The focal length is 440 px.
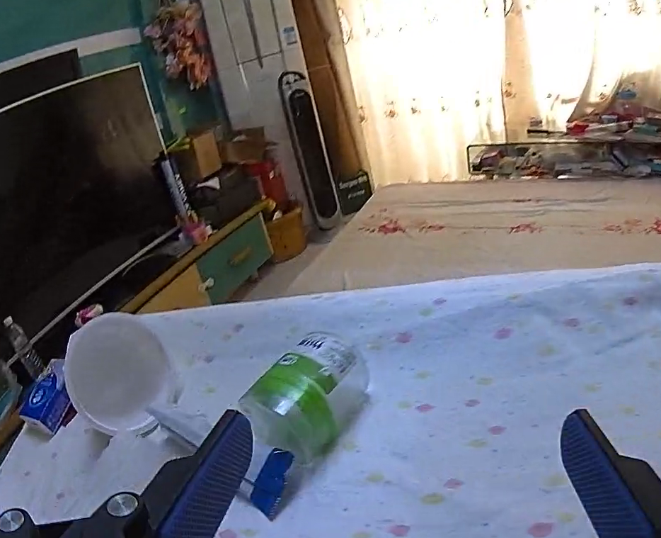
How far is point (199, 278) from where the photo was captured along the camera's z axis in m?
1.831

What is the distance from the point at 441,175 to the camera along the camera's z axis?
8.877ft

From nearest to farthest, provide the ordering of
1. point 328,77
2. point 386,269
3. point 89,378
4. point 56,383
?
point 89,378
point 56,383
point 386,269
point 328,77

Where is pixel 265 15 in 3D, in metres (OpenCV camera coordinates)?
(-0.435, -1.462, 2.209)

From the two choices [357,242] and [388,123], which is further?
[388,123]

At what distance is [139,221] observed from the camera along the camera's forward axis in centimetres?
188.7

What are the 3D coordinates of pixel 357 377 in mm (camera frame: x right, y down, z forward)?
(16, 67, 267)

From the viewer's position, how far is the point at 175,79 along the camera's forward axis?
7.217ft

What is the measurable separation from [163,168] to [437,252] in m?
1.299

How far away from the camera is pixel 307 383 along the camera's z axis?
24.5cm

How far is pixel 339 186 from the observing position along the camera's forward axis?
258.9 cm

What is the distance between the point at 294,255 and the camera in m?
2.399

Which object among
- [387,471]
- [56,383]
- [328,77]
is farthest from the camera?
[328,77]

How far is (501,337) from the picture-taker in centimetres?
27.9

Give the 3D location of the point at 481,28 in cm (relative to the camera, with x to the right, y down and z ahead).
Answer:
(82.1, -143.8, 217.8)

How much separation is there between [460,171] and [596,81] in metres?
1.045

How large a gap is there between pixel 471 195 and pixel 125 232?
168.0 centimetres

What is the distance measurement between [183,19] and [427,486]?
2.557m

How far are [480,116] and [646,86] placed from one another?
1.057 metres

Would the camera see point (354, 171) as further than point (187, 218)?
Yes

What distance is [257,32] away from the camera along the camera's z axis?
7.366 feet

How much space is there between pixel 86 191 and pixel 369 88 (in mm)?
1808

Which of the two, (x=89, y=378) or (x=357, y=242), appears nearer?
(x=89, y=378)
